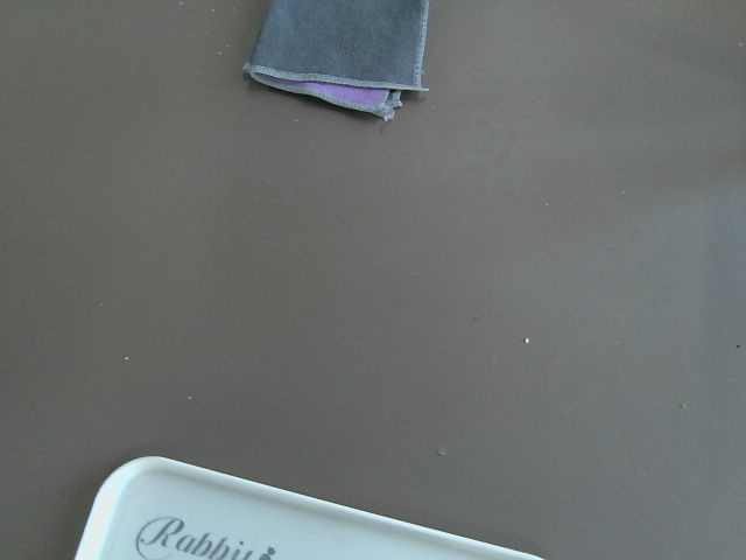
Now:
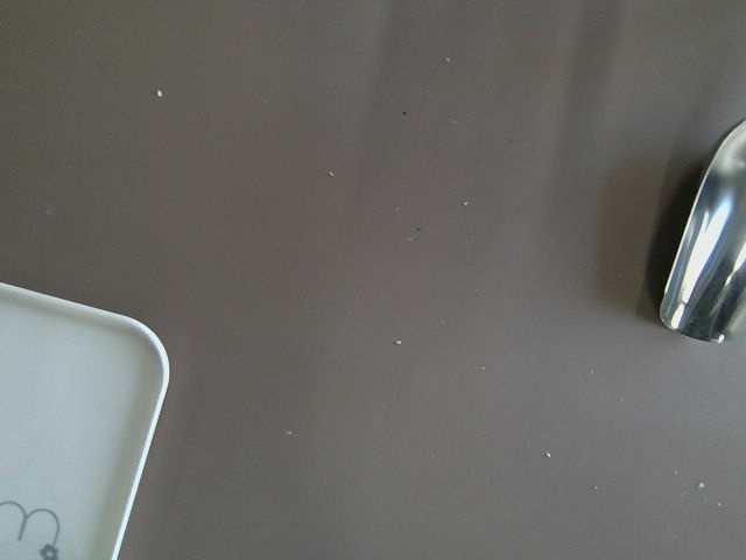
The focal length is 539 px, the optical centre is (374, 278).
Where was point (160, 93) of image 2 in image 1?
[527, 340]
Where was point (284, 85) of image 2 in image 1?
[631, 327]
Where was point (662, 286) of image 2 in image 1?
out of view
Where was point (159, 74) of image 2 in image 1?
[524, 323]
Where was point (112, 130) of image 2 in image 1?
[490, 374]
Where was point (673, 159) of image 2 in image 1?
out of view
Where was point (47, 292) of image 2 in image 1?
[447, 528]
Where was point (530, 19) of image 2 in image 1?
out of view
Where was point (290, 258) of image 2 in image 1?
[659, 486]
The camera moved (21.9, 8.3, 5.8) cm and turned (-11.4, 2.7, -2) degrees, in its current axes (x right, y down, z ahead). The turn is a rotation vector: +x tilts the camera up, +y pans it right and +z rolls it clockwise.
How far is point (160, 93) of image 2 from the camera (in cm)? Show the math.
Same point in image 1: (527, 340)
Lens distortion: small
With the camera's turn undone = (527, 340) rotated by (11.4, -2.7, 2) degrees = (499, 237)
Disparity in x = 499 − 160 = 339 px
Pixels from centre = 499 − 374 = 125 px
Depth = (focal length × move right − pixels from centre × move ahead) ÷ disparity = (539 × 21.9 − 125 × 5.8) ÷ 339 = (11804.1 − 725) ÷ 339 = 11079.1 ÷ 339 = 32.7 cm
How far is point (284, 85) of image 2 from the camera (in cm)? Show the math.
Same point in image 1: (631, 327)
Lens distortion: small
With the camera's turn undone = (631, 327) rotated by (11.4, -2.7, 2) degrees = (601, 228)
Disparity in x = 601 − 284 = 317 px
Pixels from centre = 601 − 374 = 227 px
Depth = (focal length × move right − pixels from centre × move ahead) ÷ disparity = (539 × 21.9 − 227 × 5.8) ÷ 317 = (11804.1 − 1316.6) ÷ 317 = 10487.5 ÷ 317 = 33.1 cm
